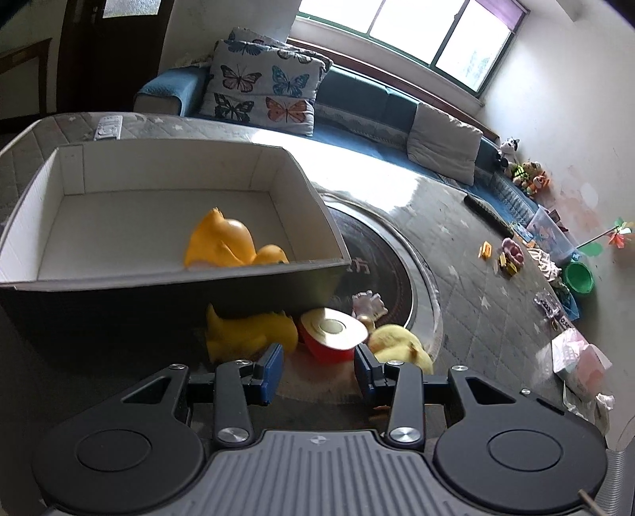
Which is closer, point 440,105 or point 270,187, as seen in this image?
point 270,187

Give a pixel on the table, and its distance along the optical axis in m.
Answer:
[457, 238], 0.491 m

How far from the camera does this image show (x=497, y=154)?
196.7 centimetres

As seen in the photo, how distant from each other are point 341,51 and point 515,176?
172.7cm

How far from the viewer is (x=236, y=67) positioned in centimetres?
115.7

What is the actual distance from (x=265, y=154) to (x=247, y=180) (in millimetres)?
39

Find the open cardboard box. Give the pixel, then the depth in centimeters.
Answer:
(178, 285), 16.5 centimeters

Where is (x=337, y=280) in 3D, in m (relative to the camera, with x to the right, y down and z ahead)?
(0.013, 0.000, 0.238)

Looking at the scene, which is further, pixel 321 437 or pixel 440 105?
pixel 440 105

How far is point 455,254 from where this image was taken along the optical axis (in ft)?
1.483

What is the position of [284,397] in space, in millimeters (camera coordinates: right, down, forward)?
(-27, 89, 210)

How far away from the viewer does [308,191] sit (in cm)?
27.7

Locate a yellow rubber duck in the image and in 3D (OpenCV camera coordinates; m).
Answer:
(249, 333), at (-0.048, 0.037, 0.197)

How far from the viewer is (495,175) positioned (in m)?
1.998

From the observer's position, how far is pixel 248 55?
113.5 centimetres

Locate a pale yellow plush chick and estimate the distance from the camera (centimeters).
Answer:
(401, 343), 22.6 centimeters

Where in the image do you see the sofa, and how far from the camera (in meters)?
(377,103), 1.624 meters

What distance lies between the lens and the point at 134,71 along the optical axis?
4.189ft

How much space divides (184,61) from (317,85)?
749 mm

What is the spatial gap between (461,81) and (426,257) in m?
2.932

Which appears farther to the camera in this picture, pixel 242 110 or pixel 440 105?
pixel 440 105

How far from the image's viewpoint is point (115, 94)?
1.346 metres
